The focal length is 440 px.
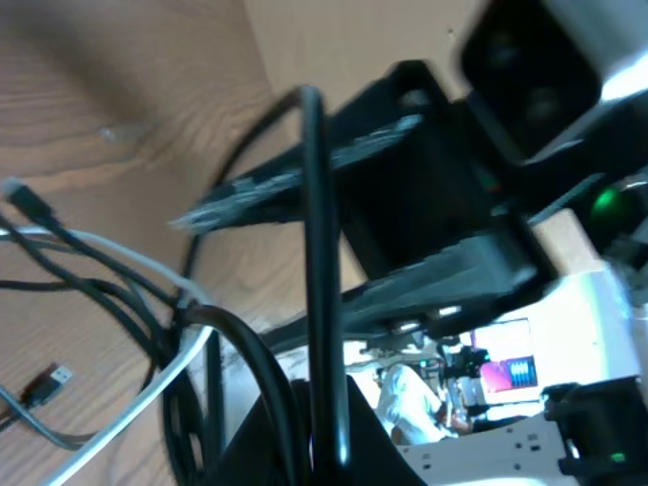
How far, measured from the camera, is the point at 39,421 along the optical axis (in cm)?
30.6

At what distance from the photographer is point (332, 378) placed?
72 millimetres

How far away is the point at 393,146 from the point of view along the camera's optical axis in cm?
16.1

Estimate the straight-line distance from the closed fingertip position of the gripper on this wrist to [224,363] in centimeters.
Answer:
47.3

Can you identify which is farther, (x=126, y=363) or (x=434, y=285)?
(x=126, y=363)

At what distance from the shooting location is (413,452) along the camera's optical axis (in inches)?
17.62

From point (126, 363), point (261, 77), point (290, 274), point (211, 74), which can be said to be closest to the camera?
point (126, 363)

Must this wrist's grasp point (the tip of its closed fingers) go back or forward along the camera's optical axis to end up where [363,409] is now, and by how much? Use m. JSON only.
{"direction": "back", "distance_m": 0.020}

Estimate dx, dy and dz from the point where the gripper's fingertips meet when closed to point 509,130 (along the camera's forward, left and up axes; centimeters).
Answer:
(3.1, -5.6, 6.6)

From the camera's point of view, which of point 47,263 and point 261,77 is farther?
point 261,77

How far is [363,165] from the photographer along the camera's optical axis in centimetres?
17.2

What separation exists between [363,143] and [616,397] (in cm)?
35.7

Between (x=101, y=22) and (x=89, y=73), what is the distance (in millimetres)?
76

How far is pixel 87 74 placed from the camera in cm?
42.2

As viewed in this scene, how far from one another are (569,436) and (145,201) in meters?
0.463

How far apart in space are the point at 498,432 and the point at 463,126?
1.169 ft

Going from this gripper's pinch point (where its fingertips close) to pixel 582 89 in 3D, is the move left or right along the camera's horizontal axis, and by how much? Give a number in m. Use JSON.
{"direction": "right", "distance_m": 0.063}

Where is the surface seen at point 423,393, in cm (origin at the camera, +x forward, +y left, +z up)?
(206.6, -46.5, -70.6)

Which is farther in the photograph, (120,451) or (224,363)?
(224,363)

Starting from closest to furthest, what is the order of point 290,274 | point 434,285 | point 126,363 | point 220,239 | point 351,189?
1. point 434,285
2. point 351,189
3. point 126,363
4. point 220,239
5. point 290,274

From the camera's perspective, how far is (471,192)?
14.5 centimetres

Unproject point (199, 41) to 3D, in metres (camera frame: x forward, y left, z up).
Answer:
(0.659, 0.190, 0.307)

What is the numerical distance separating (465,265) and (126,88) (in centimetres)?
46.4

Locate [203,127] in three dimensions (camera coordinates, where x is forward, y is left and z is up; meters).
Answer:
(0.617, 0.172, 0.164)

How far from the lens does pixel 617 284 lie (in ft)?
0.749

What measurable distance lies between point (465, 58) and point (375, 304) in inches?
3.04

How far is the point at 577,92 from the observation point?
0.103 meters
